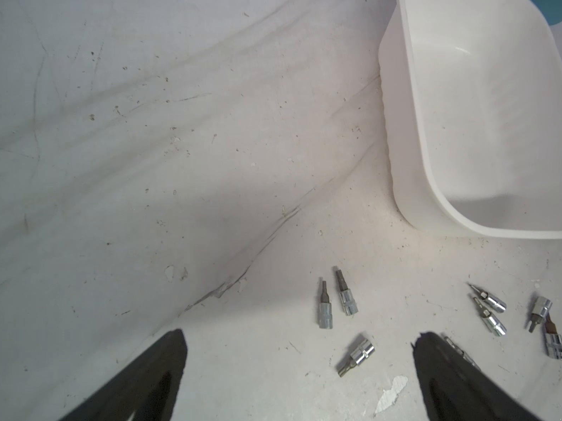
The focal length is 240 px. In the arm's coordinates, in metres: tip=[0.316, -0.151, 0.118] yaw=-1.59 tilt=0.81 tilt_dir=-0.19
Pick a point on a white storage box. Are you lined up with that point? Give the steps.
White storage box: at (495, 167)
Going straight down, the gripper lands at: (282, 320)
Error right in the image ≈ 0.229 m
Error up in the image ≈ 0.140 m
Image right, in the arm's axes = (cos(yaw), sin(yaw)) = (cos(-1.59), sin(-1.59)) = (-0.019, -1.000)
Image up, in the arm's axes = (-sin(yaw), cos(yaw)) = (1.000, -0.019)
Move = error right × image right + error up × image up = 0.229 × (-0.019, -1.000) + 0.140 × (1.000, -0.019) = (0.136, -0.232) m
Goal = tip + move = (0.316, -0.151) + (0.136, -0.232) = (0.452, -0.383) m
Length of the move = √(0.136² + (-0.232)²) = 0.269 m
Lined up (within 0.02 m)? 0.269 ≥ 0.02, so no
